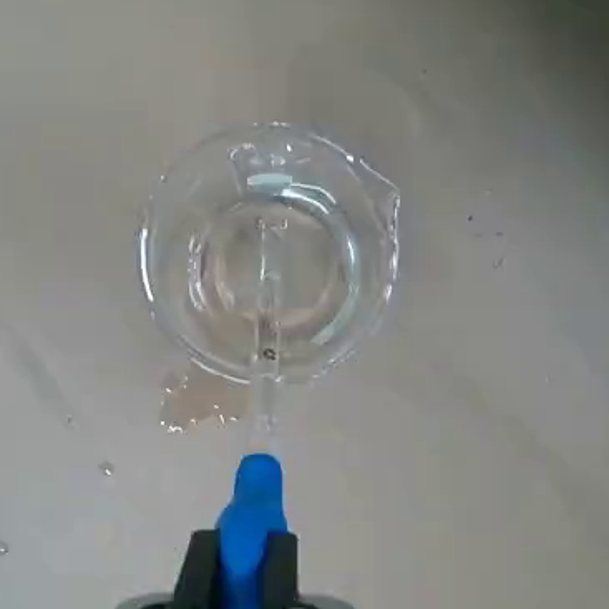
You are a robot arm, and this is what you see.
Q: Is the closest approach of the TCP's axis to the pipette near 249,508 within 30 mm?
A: yes
